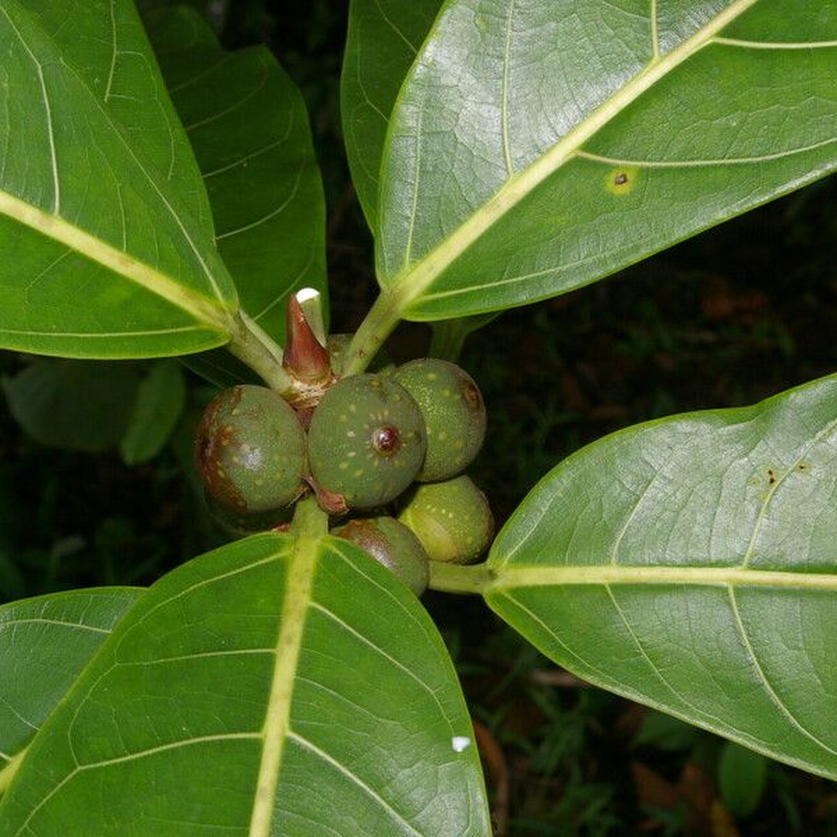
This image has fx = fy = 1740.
Out of the point at (73, 638) and the green leaf at pixel (249, 161), closest to the camera is the point at (73, 638).
As far as I can tell, the cluster of green figs is 27.5 cm from the camera.
Along the camera's viewing axis, the speckled fig at pixel (366, 440) is 27.5 cm out.
